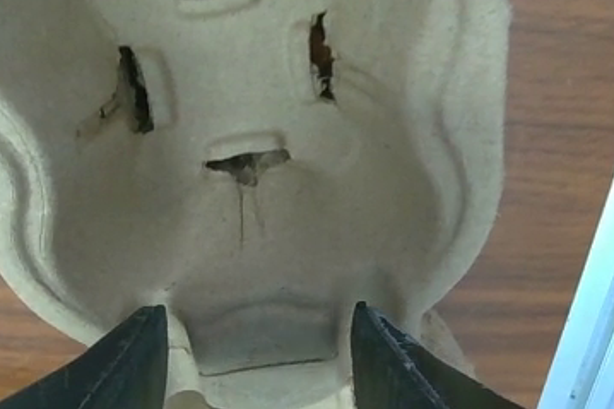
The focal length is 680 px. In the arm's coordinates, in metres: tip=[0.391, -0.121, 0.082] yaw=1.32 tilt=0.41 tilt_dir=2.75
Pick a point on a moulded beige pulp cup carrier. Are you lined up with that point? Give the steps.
Moulded beige pulp cup carrier: pixel (216, 118)
Where the gripper would land: (257, 312)
Offset right in the picture ≈ -0.009 m
Offset up in the picture ≈ 0.034 m
Picture right, in the arm's axes = (cos(yaw), sin(yaw)) = (cos(1.32), sin(1.32)) = (0.248, 0.969)
Picture up, in the arm's axes = (-sin(yaw), cos(yaw)) = (-0.969, 0.248)
Move = offset right × picture right + offset up × picture up = -0.009 × (0.248, 0.969) + 0.034 × (-0.969, 0.248) = (-0.035, 0.000) m
Goal = tip + move = (0.391, -0.121) + (-0.035, 0.000) = (0.356, -0.121) m
Length of the move = √((-0.035)² + 0.000²) = 0.035 m
Lined up (within 0.02 m)? 0.035 ≥ 0.02, so no
